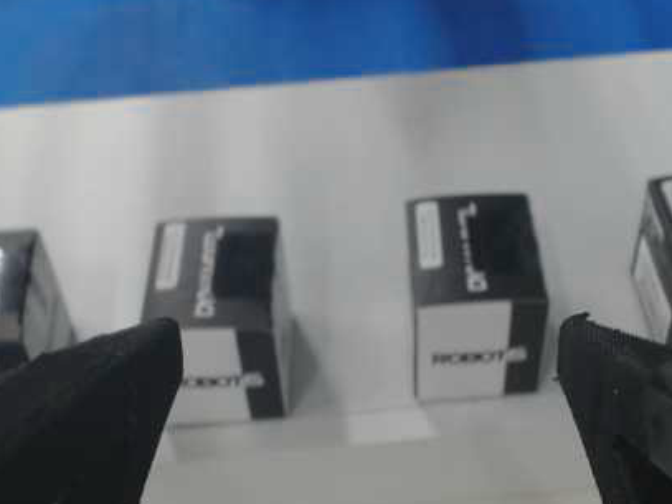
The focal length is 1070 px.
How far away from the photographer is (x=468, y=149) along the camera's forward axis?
0.522 metres

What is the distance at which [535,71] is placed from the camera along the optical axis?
1.848ft

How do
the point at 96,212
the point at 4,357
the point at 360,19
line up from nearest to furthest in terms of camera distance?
1. the point at 4,357
2. the point at 96,212
3. the point at 360,19

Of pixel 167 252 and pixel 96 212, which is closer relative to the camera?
pixel 167 252

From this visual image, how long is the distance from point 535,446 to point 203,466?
0.128 metres

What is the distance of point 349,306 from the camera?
17.80 inches

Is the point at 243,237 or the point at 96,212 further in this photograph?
the point at 96,212

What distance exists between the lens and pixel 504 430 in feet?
1.327

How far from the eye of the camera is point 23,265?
0.403 meters

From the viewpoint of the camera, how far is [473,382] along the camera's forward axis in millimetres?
406

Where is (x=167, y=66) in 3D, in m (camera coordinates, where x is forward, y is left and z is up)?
(0.730, 0.113, 0.124)

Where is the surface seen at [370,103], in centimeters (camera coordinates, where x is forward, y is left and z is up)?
(55.2, -1.8, 7.6)

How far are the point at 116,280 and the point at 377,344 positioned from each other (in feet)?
0.396

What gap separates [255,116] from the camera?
21.64 inches

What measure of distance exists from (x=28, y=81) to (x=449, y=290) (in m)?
0.440

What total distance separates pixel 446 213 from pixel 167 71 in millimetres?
367

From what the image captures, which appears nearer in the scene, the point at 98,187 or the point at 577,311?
the point at 577,311

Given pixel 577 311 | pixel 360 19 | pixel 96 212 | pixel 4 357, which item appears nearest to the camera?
pixel 4 357

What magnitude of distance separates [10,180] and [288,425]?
20.6 centimetres

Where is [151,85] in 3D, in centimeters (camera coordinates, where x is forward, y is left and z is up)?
(71.6, 12.1, 10.9)

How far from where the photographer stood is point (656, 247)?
16.33 inches

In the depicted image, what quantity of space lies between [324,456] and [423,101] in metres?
0.218

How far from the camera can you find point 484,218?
15.99 inches
